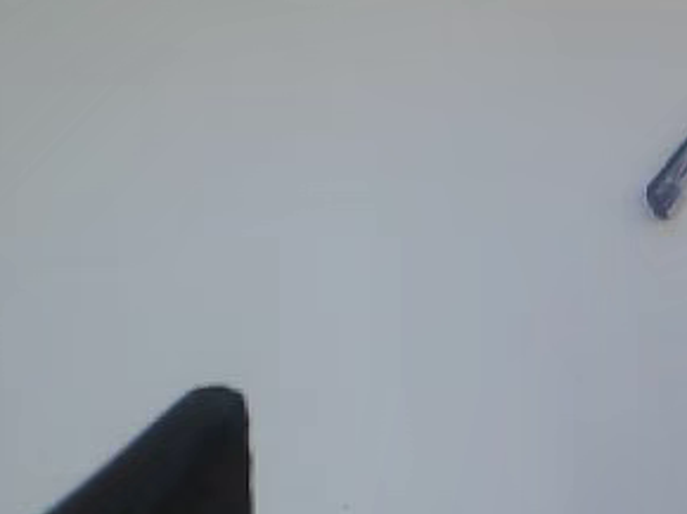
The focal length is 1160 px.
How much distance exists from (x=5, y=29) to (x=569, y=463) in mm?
307

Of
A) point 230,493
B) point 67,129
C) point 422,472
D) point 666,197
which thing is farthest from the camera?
point 67,129

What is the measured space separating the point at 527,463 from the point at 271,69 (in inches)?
7.83

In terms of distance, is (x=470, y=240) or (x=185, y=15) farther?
(x=185, y=15)

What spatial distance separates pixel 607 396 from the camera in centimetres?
36.7

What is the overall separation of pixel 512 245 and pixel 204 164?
0.408ft

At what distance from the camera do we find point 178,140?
461mm

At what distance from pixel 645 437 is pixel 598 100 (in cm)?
13.9

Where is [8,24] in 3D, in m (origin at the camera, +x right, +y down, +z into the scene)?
(-0.140, -0.099, 0.515)

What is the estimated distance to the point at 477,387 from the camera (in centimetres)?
37.7

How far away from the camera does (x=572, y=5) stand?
0.465 metres

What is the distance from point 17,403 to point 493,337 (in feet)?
0.514

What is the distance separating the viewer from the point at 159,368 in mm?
405

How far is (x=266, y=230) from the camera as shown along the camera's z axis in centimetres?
42.9

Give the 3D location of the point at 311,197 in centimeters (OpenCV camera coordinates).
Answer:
(-1.2, -2.2, 43.3)

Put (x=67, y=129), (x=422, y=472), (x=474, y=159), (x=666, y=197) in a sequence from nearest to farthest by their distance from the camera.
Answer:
(x=422, y=472)
(x=666, y=197)
(x=474, y=159)
(x=67, y=129)

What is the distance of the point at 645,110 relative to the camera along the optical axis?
42.7 cm

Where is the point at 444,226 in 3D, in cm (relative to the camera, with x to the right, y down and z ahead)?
(3.6, -1.1, 41.5)

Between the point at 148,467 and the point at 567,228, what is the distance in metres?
0.317

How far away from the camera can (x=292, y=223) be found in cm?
42.9

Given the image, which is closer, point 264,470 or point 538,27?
point 264,470

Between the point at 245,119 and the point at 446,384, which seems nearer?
the point at 446,384

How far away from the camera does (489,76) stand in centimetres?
45.1
